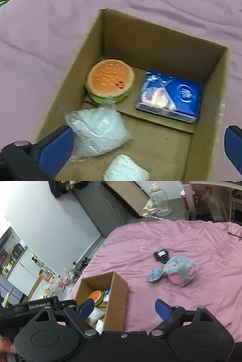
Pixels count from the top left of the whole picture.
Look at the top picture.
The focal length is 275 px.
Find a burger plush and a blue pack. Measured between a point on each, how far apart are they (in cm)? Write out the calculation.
Burger plush: at (109, 81), depth ≈ 30.6 cm
Blue pack: at (170, 96), depth ≈ 31.9 cm
Gap across the image ≈ 7.1 cm
Depth gap = 31.9 - 30.6 = 1.3 cm
Straight-line distance = √(gap across the image² + depth gap²) = √(7.1² + 1.3²) = 7.2 cm
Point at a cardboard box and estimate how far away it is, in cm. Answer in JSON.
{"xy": [217, 84], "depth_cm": 28.1}
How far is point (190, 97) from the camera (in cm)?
32.2
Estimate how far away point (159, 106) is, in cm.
31.0
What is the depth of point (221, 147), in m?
0.320
